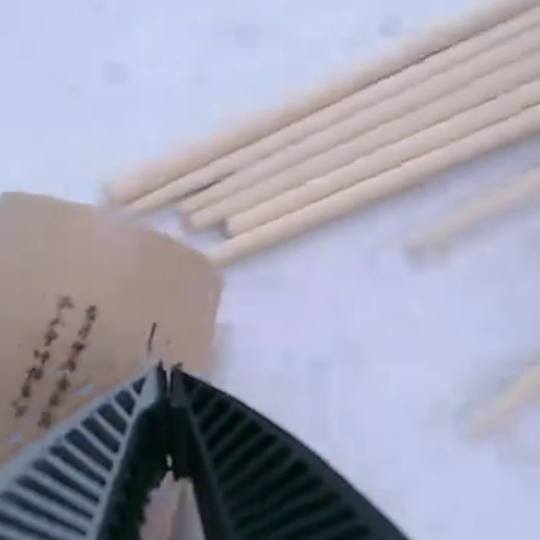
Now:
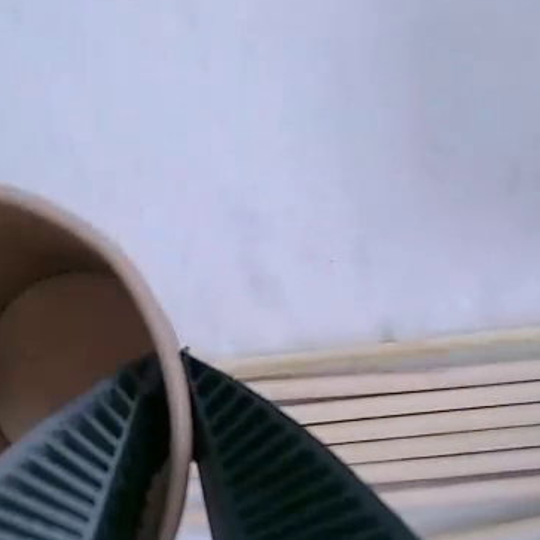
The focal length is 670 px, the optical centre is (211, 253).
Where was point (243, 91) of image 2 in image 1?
out of view
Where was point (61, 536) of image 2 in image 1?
on the gripper
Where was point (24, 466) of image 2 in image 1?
on the gripper
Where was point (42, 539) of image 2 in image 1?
on the gripper
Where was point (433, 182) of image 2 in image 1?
out of view
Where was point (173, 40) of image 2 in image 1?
out of view
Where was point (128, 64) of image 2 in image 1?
out of view
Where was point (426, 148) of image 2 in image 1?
out of view
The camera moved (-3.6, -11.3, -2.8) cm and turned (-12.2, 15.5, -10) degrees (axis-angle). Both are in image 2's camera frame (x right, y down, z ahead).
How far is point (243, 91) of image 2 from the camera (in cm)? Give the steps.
Match in image 1: out of view, so can't triangulate
Depth ≈ 20.8 cm
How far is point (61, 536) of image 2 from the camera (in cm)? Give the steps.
Match in image 1: it moves with the camera, so can't triangulate
Depth ≈ 8.6 cm
